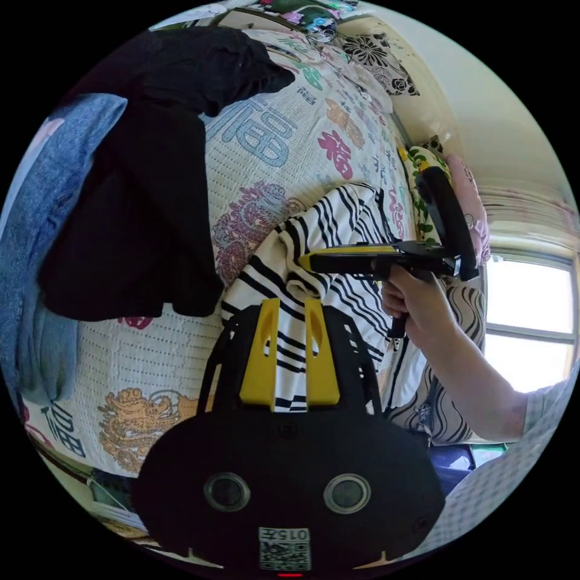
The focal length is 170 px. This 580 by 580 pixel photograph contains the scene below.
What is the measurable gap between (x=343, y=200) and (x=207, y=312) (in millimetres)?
304

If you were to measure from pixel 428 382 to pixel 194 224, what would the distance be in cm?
136.0

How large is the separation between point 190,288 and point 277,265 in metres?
0.12

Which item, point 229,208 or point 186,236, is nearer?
point 186,236

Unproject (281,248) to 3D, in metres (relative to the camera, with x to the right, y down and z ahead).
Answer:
(-0.015, -0.065, 0.223)

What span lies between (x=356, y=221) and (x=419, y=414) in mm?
1266

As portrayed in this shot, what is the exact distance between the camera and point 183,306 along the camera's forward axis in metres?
0.14

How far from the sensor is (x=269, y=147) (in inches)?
7.91

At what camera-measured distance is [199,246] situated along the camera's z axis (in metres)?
0.13

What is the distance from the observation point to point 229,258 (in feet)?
0.62

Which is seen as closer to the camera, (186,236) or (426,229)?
(186,236)

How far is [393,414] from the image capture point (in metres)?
0.85

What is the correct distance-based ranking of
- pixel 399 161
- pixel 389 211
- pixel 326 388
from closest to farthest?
pixel 326 388, pixel 389 211, pixel 399 161

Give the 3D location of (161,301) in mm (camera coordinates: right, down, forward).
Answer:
(-125, 5, 131)

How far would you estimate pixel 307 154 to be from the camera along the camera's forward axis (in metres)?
0.25

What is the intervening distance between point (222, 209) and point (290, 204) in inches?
4.26

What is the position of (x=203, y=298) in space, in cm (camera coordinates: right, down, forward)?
(-8.8, 0.2, 15.3)

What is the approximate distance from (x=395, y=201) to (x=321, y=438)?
2.649 ft

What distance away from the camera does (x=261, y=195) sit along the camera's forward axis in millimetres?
205

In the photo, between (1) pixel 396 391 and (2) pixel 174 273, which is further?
(1) pixel 396 391

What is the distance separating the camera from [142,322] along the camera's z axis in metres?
0.13

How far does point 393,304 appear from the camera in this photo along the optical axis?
17.7 centimetres

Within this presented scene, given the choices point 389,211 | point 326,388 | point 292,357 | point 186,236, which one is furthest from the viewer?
point 389,211
